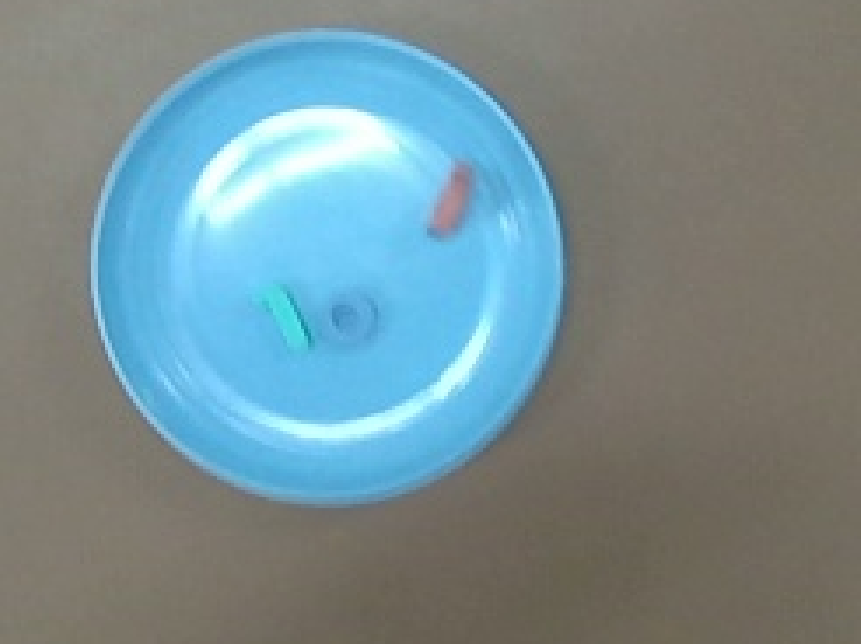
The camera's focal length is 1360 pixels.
Question: I'd like to know the width of the blue plate.
Answer: 19.9 cm

